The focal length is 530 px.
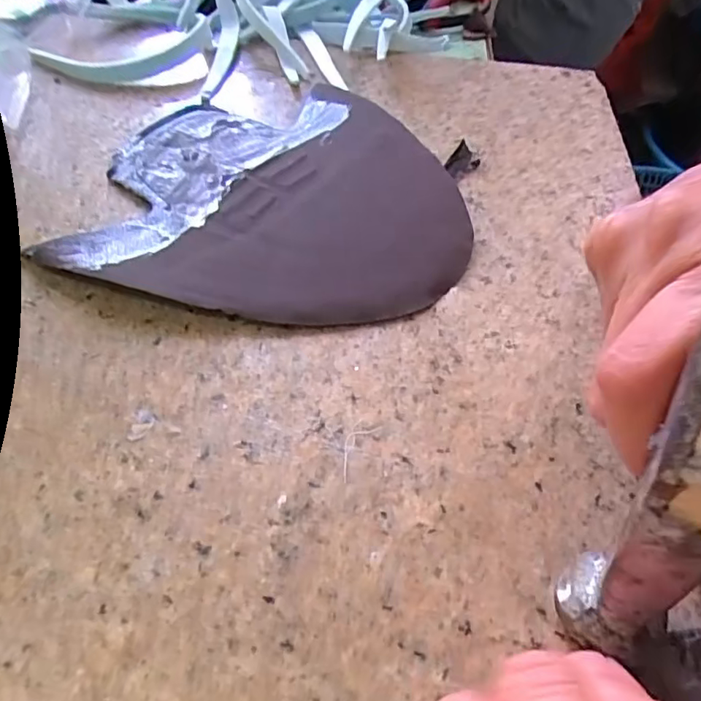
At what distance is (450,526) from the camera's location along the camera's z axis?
0.168m

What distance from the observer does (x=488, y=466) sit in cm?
18.2

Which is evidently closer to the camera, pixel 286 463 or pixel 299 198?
pixel 286 463

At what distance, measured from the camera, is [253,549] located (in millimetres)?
161

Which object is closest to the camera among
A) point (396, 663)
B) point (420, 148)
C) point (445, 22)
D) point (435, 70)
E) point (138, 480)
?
point (396, 663)

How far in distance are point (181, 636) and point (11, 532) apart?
62 millimetres

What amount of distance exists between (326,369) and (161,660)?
0.343ft

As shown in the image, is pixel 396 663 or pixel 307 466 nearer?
pixel 396 663

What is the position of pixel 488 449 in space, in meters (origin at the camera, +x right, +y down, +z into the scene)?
(0.048, 0.034, 0.185)

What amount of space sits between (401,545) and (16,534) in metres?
0.116

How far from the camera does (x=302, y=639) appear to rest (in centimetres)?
14.7

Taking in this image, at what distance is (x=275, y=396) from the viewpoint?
194 millimetres

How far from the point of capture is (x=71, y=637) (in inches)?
5.68

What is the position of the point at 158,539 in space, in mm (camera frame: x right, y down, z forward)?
(-58, 57, 161)

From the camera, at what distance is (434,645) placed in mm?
147

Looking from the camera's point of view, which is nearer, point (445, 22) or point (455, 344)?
point (455, 344)

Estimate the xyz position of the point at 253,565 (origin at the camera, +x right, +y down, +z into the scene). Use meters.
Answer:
(-0.029, 0.063, 0.158)

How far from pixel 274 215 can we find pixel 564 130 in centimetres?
19.0

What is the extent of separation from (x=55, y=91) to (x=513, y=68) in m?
0.290

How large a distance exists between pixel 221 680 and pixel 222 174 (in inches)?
8.53

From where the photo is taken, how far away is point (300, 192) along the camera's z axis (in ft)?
0.848

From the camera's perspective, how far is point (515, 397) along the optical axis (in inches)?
7.84

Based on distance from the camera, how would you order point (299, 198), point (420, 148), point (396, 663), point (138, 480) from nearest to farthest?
point (396, 663) < point (138, 480) < point (299, 198) < point (420, 148)
